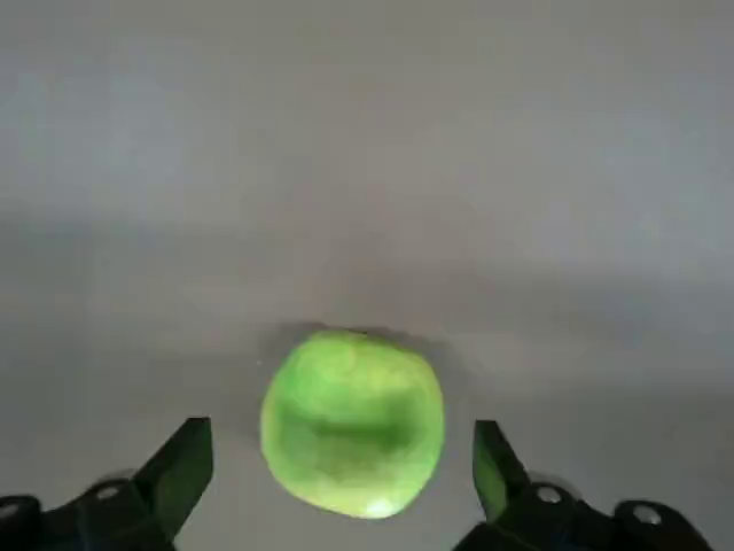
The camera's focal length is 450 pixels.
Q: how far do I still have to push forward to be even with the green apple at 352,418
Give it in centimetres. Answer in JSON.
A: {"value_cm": 2.0}
